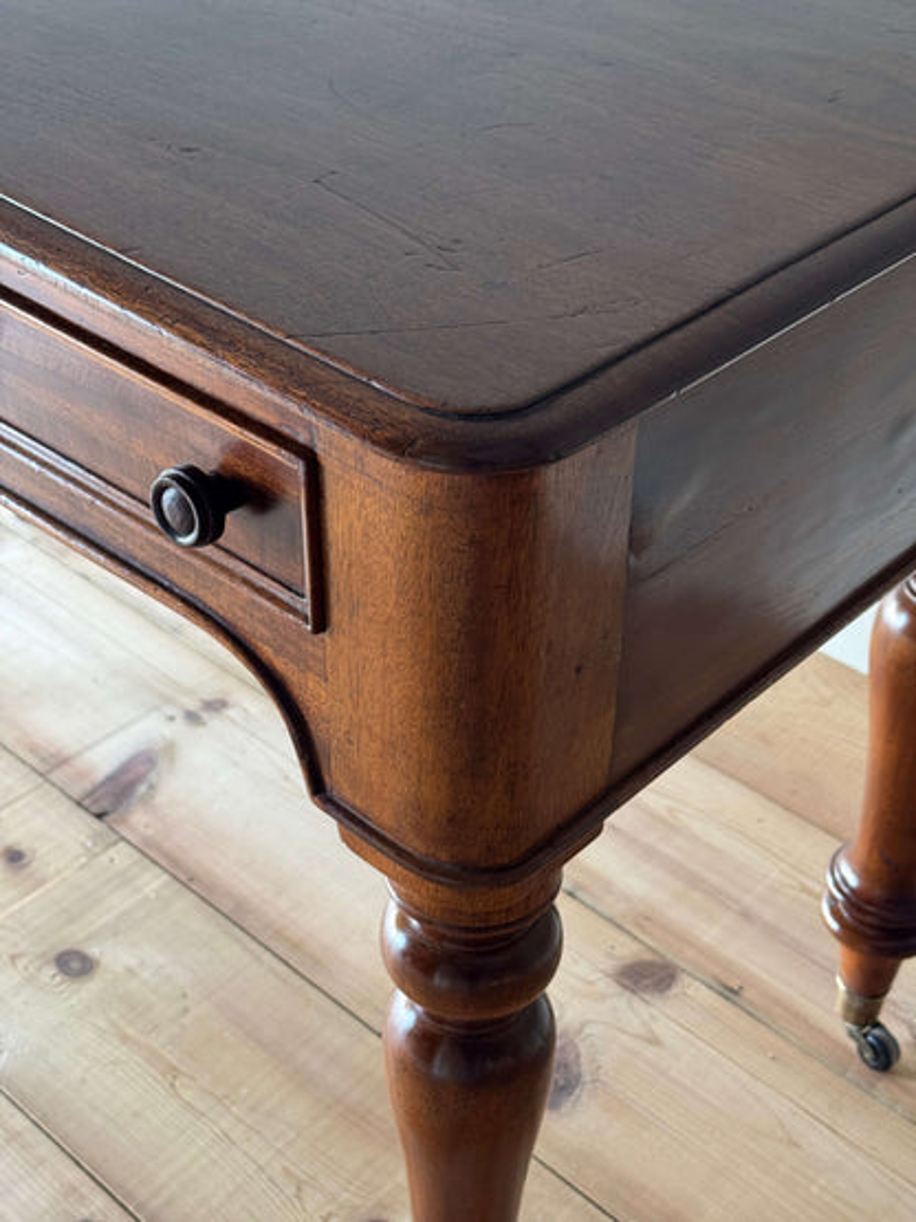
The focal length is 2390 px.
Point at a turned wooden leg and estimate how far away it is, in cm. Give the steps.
Position in the image: (467, 1049)
Edge pixels: (467, 903), (467, 1220)
Size in pixels = 1220 - 903 = 317 px
Real size ≈ 14.0 cm
Depth = focal length * real size / size in pixels = 2390 * 14.0 / 317 = 105.6 cm
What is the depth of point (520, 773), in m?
0.918
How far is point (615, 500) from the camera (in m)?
0.887
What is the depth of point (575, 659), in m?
0.914
